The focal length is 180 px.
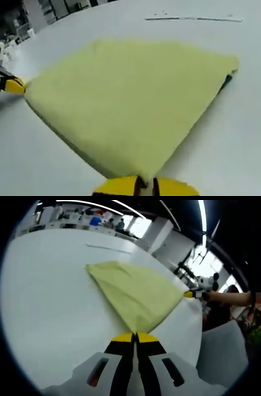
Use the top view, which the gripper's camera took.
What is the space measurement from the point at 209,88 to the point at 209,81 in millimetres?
12

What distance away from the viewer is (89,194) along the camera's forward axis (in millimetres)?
131

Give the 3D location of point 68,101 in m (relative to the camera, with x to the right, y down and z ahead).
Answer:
(-0.088, 0.005, 0.243)

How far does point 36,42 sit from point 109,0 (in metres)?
2.128

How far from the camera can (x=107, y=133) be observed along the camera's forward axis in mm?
164

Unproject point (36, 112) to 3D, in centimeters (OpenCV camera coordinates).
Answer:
(-15.8, 2.5, 26.9)

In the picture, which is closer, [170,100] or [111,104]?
[170,100]

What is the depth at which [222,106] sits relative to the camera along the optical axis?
16.0 centimetres

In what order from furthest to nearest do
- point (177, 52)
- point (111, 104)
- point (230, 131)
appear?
point (177, 52), point (111, 104), point (230, 131)

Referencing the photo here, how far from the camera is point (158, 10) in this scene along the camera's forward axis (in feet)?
1.877

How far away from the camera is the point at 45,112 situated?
0.817 feet

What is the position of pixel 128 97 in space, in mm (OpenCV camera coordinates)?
(-2, -1, 199)

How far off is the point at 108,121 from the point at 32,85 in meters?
0.262

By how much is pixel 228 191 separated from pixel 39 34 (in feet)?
5.005

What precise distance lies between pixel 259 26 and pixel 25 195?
466mm

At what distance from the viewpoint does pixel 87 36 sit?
554 mm

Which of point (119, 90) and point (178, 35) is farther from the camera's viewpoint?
point (178, 35)

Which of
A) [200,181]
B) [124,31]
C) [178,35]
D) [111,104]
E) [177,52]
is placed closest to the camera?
[200,181]

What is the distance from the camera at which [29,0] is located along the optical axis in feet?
15.528

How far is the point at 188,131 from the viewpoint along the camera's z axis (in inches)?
5.53

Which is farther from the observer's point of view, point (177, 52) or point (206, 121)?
point (177, 52)

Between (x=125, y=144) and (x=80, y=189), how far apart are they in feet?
0.188

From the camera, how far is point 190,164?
0.126 meters
